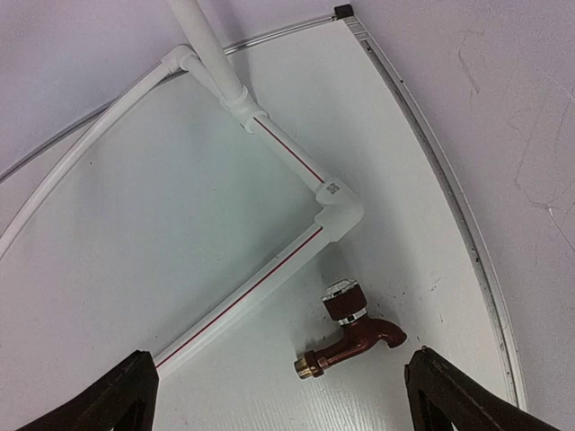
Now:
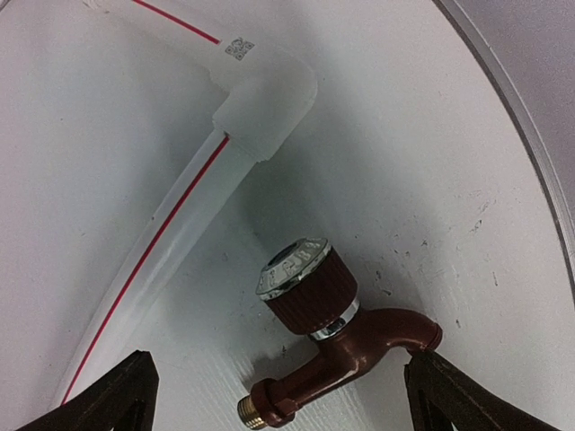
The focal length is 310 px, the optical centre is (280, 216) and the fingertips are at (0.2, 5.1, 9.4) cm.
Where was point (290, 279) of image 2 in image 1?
[338, 290]
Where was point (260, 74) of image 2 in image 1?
[341, 202]
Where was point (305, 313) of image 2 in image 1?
[342, 308]
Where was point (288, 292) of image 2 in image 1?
[335, 297]
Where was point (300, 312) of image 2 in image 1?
[339, 307]
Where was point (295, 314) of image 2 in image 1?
[335, 309]
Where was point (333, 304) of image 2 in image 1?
[354, 306]
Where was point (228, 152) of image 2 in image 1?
[321, 234]
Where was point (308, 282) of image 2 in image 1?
[345, 294]
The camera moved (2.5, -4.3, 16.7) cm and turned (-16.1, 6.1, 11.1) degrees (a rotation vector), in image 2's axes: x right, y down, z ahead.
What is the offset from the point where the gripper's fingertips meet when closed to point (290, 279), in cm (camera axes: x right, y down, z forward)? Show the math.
In image 1: (338, 290)
Lens distortion: small
Without the rotation = (338, 290) rotated by (16.1, -6.1, -11.1) degrees = (308, 193)
Disparity in y = 193 - 279 = -86 px
Pixels from centre = 193 - 216 = -23 px
Depth = (focal length * move down - pixels from centre * move ahead) / disparity = (310 * (-4.3) - (-23) * 16.7) / (-86) = (-1333 - (-384.1)) / (-86) = -948.9 / (-86) = 11.0 cm
Right of the camera = (x - centre x) * depth / focal length = (290 - 280) * 11.0 / 310 = 0.4 cm
Down from the camera = (y - centre y) * depth / focal length = (279 - 216) * 11.0 / 310 = 2.2 cm
From the fingertips = (right, down, depth) - fingertips = (0.4, 2.2, 11.0) - (0.2, 5.1, 9.4) = (0.2, -2.9, 1.6) cm
Would closing now pinch that exact spot? no
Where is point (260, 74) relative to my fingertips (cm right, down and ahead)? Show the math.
In image 1: (341, 202)
Lens distortion: too large to triangulate
Depth by eye: about 12.8 cm
Right of the camera: about -0.9 cm
Down from the camera: about -6.3 cm
From the fingertips = (right, down, depth) - fingertips = (-0.9, -6.3, 12.8) - (0.2, 5.1, 9.4) = (-1.1, -11.4, 3.4) cm
Would closing now pinch that exact spot? no
